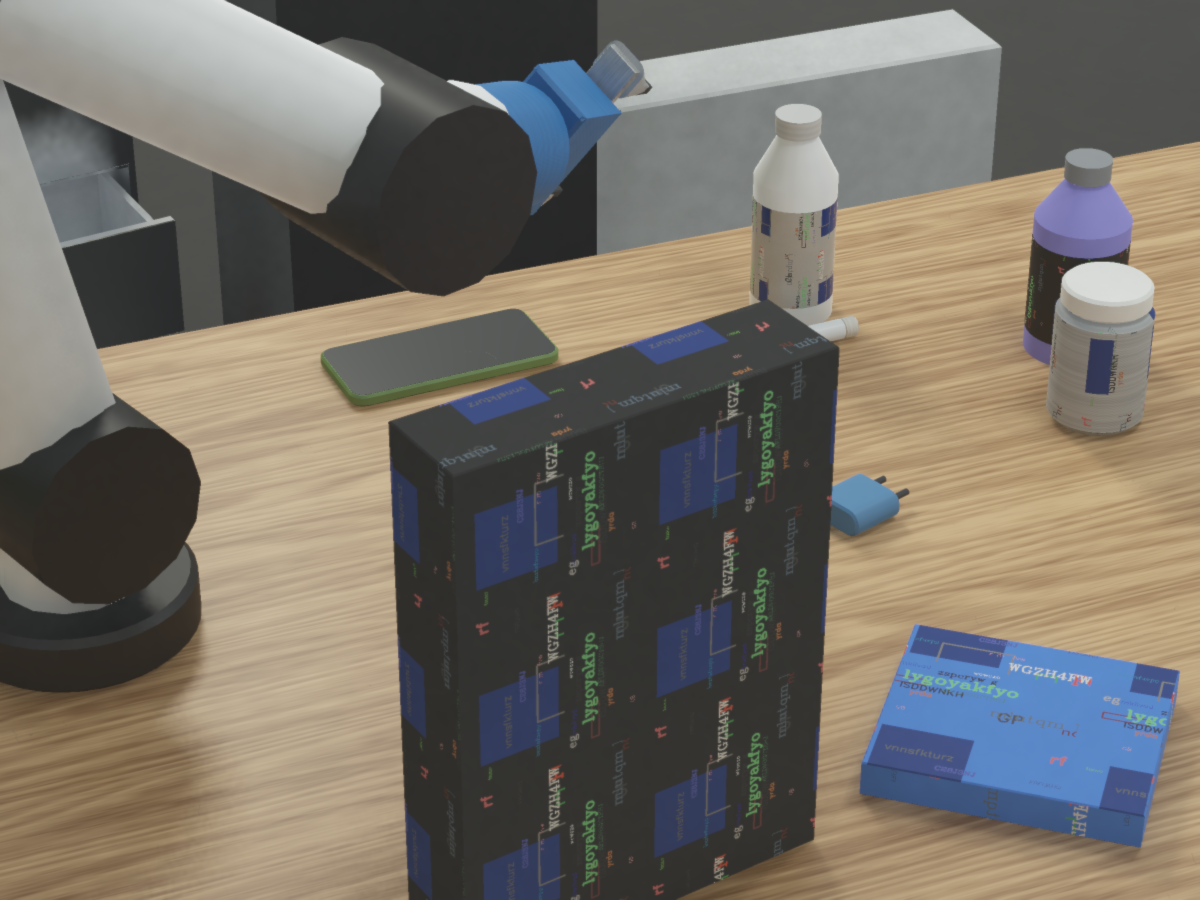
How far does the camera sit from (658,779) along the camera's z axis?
1.368 m

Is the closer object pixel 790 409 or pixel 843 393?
pixel 790 409

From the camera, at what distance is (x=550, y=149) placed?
1.603 metres

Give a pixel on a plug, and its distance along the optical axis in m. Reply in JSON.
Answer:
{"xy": [863, 503], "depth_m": 1.695}

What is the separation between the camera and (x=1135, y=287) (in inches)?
69.30

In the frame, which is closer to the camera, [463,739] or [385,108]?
[463,739]

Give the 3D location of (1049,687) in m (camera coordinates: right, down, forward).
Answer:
(0.240, 0.127, 1.533)

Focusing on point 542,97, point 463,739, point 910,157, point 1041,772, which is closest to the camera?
point 463,739

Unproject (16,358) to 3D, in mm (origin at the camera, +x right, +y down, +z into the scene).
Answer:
(-299, -47, 1467)

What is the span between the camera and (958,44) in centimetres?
342.1

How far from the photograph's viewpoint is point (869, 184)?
11.314ft

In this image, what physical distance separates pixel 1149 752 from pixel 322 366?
0.639 meters

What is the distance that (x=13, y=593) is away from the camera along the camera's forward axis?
1572 millimetres

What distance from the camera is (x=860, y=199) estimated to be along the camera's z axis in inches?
136.00

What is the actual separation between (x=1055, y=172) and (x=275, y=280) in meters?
1.111

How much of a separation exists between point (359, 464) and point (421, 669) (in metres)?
0.482

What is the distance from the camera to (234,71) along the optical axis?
1422 millimetres

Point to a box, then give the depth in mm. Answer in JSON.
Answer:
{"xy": [1022, 735], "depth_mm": 1497}

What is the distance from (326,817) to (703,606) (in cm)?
26.1
